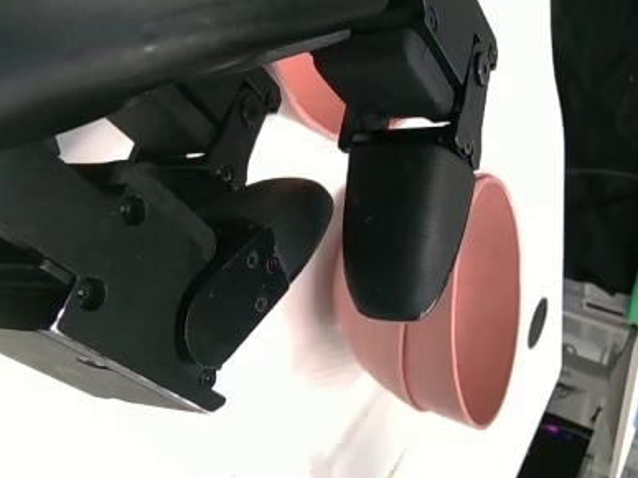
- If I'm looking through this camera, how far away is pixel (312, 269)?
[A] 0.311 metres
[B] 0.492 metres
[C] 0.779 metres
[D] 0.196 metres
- [A] 0.311 metres
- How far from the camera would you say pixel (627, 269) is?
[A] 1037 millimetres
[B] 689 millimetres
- [A] 1037 millimetres
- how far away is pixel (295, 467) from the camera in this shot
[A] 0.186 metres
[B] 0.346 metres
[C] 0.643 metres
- [B] 0.346 metres
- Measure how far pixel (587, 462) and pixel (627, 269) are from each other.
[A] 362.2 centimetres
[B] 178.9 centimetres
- [B] 178.9 centimetres
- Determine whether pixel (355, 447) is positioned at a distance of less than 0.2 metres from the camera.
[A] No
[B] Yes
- [A] No
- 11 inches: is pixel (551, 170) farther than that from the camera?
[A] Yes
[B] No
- [A] Yes
